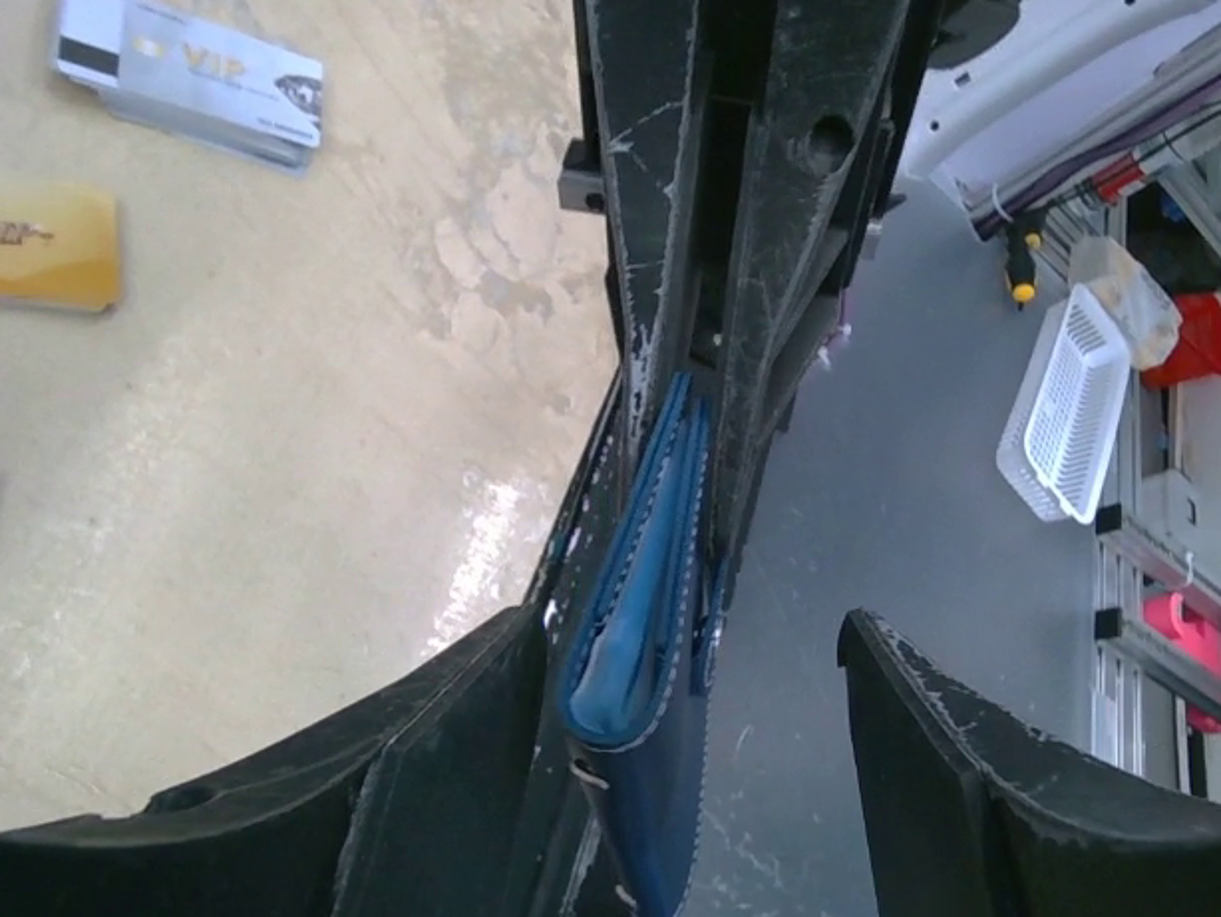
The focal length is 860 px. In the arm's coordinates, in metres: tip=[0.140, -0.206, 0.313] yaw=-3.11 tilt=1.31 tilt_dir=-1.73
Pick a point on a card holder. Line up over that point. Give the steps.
Card holder: at (639, 667)
Where the gripper would land: (311, 762)
Error right in the image ~ -0.017 m, after correcting for the viewing angle (in raw pixels, the point is right of the landing spot)
Error up in the image ~ -0.011 m, after correcting for the viewing angle (in raw pixels, the point is above the landing spot)
Image right, in the arm's axes = (cos(yaw), sin(yaw)) = (cos(-3.11), sin(-3.11)) = (-1.000, -0.032)
Image up, in the arm's axes = (-sin(yaw), cos(yaw)) = (0.032, -1.000)
Move = error right * image right + error up * image up = -0.017 * (-1.000, -0.032) + (-0.011) * (0.032, -1.000) = (0.017, 0.012) m
Target = tip + move = (0.140, -0.206) + (0.017, 0.012) = (0.157, -0.194) m
Length of the move = sqrt(0.017**2 + 0.012**2) = 0.021 m
Already lined up (within 0.02 m)? 0.021 >= 0.02, so no
